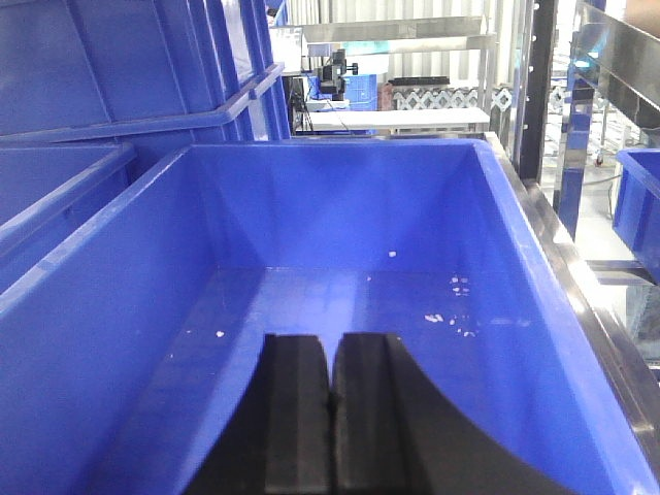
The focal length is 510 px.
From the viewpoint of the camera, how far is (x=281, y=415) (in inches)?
3.34

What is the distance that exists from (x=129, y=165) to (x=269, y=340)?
0.562m

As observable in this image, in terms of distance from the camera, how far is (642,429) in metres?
0.415

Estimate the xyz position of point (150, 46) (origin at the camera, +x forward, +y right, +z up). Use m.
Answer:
(0.570, -0.199, 0.204)

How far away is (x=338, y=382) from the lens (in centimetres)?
9.3

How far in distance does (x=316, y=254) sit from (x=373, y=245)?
0.241 ft

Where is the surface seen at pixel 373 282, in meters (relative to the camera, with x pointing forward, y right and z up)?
(0.620, 0.053, -0.062)

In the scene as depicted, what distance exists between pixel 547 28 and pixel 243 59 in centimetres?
49.2

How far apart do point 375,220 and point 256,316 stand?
18.0 cm

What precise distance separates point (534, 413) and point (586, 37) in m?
0.719

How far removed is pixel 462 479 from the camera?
0.067 m

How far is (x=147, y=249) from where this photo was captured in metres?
0.490

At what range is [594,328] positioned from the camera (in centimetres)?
52.8

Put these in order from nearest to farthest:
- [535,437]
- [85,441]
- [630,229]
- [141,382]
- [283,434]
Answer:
[283,434], [535,437], [85,441], [141,382], [630,229]

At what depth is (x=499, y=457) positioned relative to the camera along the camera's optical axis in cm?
7.2

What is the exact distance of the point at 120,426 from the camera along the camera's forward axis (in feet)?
1.438

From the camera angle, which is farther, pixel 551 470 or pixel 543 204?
pixel 543 204

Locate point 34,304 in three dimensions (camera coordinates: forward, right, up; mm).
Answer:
(342, -196, -49)

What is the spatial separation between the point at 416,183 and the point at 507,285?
0.231 meters

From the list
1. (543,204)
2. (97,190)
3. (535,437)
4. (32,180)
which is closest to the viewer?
(535,437)

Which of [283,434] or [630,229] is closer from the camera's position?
[283,434]

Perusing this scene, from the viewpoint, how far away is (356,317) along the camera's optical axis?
56.3 centimetres
